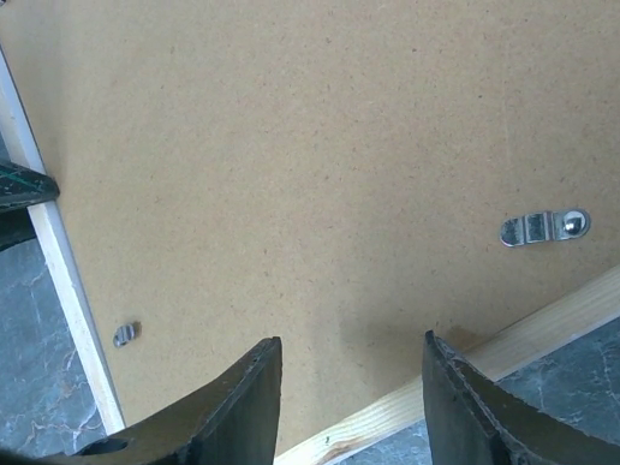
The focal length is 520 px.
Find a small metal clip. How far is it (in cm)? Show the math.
Location: (560, 225)
Endpoints: (500, 232), (589, 221)
Apparent size = sqrt((589 - 500)^2 + (232 - 221)^2) = 90 px
Physical size ≈ 2.4 cm
Depth = focal length * physical size / apparent size = 520 * 2.4 / 90 = 13.9 cm
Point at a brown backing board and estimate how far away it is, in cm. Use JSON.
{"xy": [298, 149], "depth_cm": 18.8}
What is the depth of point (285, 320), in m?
0.192
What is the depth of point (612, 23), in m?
0.140
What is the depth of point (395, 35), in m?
0.171
